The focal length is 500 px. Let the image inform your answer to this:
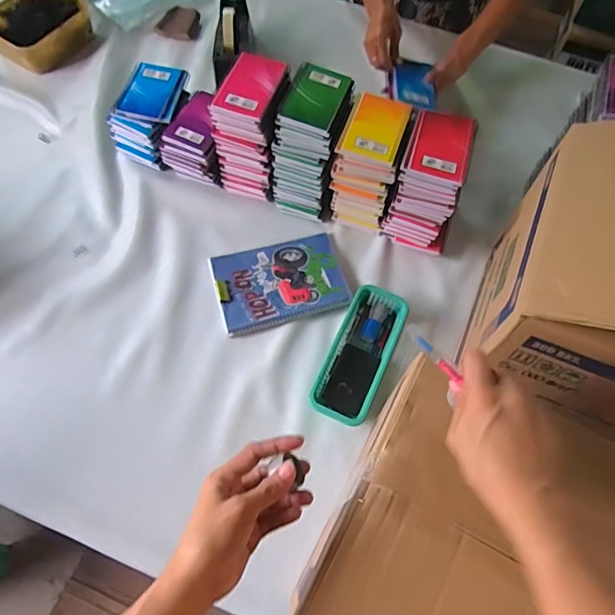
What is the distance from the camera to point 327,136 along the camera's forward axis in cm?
78.5

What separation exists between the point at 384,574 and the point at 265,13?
4.410 ft

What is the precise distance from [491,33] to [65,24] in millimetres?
947

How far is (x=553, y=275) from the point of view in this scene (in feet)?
1.735

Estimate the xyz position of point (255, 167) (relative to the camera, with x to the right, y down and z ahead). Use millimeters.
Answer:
(-95, -254, 899)

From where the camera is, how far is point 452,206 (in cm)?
79.9

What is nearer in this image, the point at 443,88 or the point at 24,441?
the point at 24,441

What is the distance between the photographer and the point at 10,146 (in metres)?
1.032

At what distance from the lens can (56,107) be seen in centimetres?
109.0

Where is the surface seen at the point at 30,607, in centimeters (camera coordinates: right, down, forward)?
(-85.9, 93.1, 153.7)

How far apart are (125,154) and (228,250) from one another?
0.329m

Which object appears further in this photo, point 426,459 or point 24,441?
point 24,441

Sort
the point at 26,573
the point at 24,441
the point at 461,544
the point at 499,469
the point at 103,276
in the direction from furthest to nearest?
the point at 26,573, the point at 103,276, the point at 24,441, the point at 461,544, the point at 499,469

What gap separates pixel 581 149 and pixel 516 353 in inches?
10.33

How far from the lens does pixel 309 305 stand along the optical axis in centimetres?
84.7

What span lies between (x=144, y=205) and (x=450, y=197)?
570mm

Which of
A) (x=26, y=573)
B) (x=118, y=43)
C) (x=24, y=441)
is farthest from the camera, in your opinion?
(x=26, y=573)

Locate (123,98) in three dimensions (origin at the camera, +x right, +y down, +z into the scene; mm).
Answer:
(-359, -409, 970)

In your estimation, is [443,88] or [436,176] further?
[443,88]

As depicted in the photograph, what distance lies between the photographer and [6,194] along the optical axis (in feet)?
3.154

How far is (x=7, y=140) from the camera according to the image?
104.2 centimetres

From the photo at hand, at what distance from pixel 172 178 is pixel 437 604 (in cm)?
87.6

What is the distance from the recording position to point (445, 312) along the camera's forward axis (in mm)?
867
